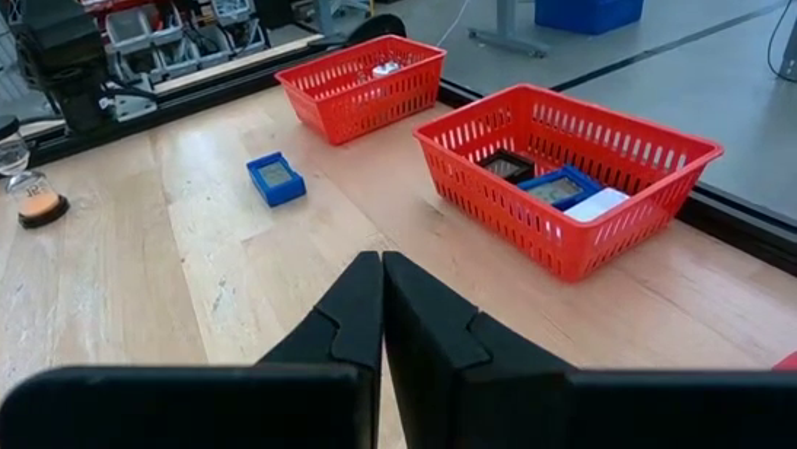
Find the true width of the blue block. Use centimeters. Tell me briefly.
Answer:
About 3.9 centimeters, judging by the image.
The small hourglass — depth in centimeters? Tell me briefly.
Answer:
About 44.0 centimeters.
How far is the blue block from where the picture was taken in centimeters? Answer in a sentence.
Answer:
It's 41.7 centimeters away.
